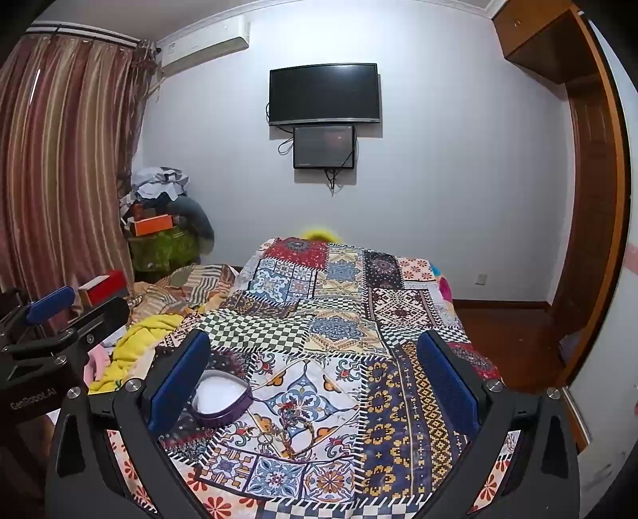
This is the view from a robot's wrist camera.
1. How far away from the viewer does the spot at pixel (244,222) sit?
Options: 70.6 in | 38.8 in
70.6 in
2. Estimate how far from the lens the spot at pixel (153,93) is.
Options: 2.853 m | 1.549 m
1.549 m
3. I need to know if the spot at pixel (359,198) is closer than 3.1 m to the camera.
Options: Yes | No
Yes
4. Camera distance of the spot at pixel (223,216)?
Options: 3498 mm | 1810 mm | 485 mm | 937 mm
1810 mm
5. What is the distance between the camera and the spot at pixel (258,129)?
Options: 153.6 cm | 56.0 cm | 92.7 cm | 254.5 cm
153.6 cm
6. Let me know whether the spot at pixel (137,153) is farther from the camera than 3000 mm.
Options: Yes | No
No
